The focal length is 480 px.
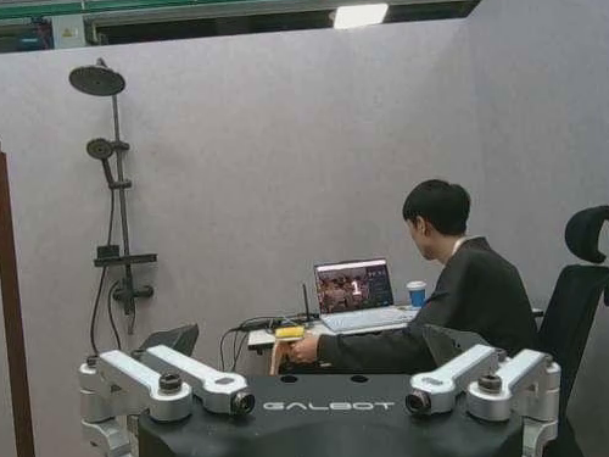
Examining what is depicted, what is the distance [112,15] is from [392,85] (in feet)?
8.802

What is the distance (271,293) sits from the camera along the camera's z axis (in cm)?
236.7

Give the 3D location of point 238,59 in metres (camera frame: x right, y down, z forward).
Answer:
(-0.334, -0.855, 2.382)

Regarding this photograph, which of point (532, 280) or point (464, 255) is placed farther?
point (532, 280)

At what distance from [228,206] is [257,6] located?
241.5cm

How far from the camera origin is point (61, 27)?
379.9 cm

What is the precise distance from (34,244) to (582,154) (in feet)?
7.877

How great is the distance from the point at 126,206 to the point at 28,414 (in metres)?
1.049

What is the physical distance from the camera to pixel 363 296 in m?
2.192

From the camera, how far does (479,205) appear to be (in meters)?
2.455

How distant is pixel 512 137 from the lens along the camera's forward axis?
2162 millimetres

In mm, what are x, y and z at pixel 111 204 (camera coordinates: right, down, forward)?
(-948, -121, 2312)

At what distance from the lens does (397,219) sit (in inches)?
94.83

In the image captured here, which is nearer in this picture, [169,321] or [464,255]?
[464,255]

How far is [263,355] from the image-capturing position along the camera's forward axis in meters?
2.348

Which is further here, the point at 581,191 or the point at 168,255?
the point at 168,255

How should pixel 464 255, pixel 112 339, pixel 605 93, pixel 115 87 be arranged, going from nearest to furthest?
pixel 464 255 → pixel 605 93 → pixel 115 87 → pixel 112 339

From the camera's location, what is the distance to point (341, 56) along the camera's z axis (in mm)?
2424

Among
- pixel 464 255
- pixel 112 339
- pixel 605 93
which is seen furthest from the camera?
pixel 112 339

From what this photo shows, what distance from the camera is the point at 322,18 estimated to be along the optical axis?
532.3 cm

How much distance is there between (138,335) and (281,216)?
909 mm

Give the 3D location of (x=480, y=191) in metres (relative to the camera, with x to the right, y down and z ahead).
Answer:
(0.900, -0.189, 2.462)

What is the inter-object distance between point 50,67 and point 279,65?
1.138 metres
